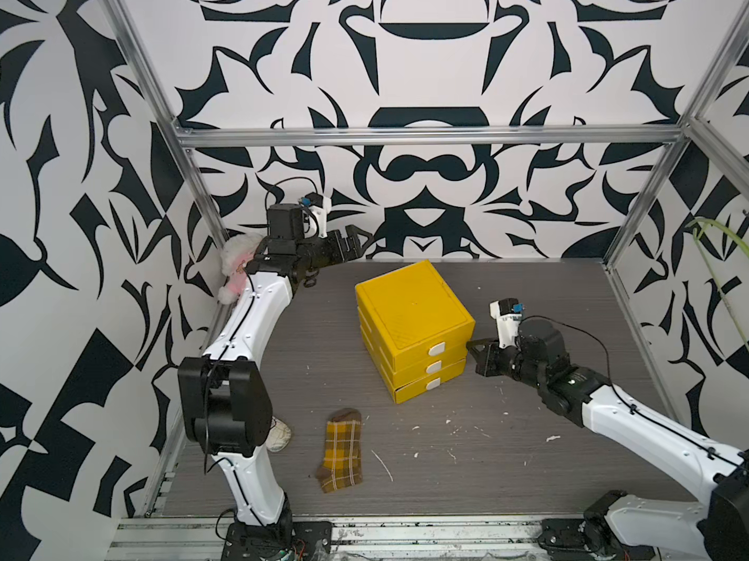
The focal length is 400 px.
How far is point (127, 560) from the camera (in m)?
0.737
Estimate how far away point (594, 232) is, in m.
1.201
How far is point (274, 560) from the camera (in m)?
0.716
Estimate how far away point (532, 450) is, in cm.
88.2
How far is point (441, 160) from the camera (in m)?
1.015
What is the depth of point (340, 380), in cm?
97.6
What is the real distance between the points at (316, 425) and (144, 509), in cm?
38.7
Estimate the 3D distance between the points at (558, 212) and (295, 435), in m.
0.924
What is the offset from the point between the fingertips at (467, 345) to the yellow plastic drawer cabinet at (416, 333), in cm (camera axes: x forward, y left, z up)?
-2.8, 10.8, 2.6
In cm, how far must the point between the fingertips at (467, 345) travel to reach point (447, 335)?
5.9
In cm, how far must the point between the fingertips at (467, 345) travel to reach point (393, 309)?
17.3
